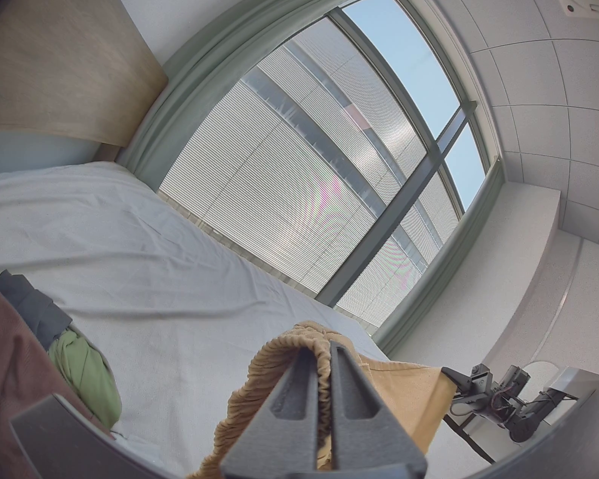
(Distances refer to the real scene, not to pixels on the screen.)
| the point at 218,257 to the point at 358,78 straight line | 1.48 m |
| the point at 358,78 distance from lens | 1.12 m |
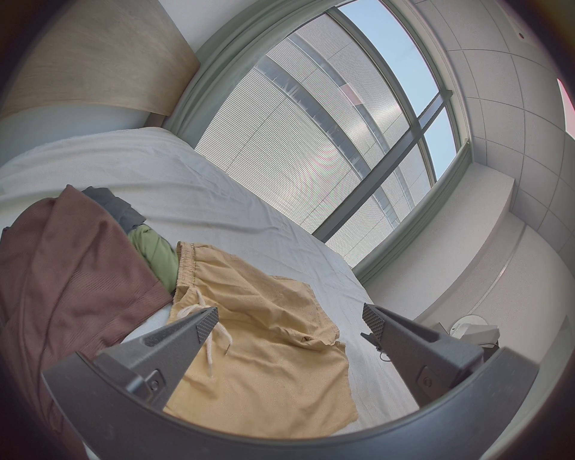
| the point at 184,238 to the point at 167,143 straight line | 0.66 m |
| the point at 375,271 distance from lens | 1.80 m |
